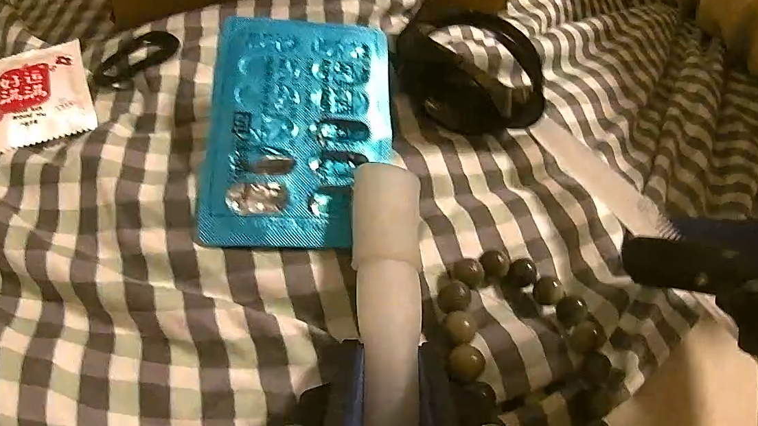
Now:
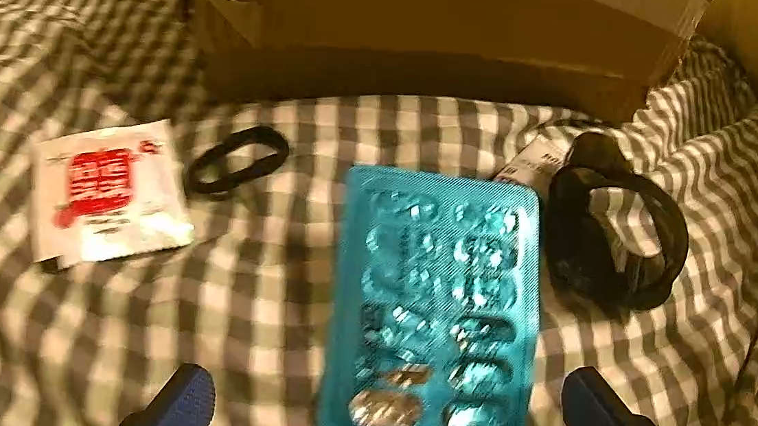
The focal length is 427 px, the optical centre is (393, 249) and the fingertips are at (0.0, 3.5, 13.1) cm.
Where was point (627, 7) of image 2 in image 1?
out of view
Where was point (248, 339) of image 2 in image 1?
[138, 180]
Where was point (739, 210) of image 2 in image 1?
[622, 75]
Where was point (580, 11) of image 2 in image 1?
out of view
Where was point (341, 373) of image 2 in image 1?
[215, 175]
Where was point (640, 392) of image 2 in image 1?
[517, 211]
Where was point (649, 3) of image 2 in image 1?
out of view
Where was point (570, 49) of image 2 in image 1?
out of view
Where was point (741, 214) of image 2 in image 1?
[625, 78]
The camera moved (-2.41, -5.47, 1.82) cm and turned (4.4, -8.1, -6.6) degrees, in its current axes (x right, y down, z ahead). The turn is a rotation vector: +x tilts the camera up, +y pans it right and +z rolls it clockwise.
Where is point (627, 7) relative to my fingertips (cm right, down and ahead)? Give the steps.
Match in image 1: out of view, so can't triangulate
Depth ≈ 16.1 cm
Right of the camera ≈ 11.5 cm
Down from the camera ≈ -11.9 cm
Offset = (right, down, depth) - fingertips = (11.5, -11.9, 16.1) - (0.0, 3.5, 13.1) = (11.5, -15.4, 3.0) cm
Would closing now pinch that exact spot? no
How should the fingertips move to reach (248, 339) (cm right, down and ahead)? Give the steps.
Match in image 1: (138, 180)
Lens distortion: too large to triangulate
Depth ≈ 13.6 cm
Right of the camera ≈ -4.9 cm
Down from the camera ≈ 3.1 cm
Offset = (right, down, depth) - fingertips = (-4.9, 3.1, 13.6) - (0.0, 3.5, 13.1) = (-4.9, -0.4, 0.5) cm
Would closing now pinch that exact spot? maybe
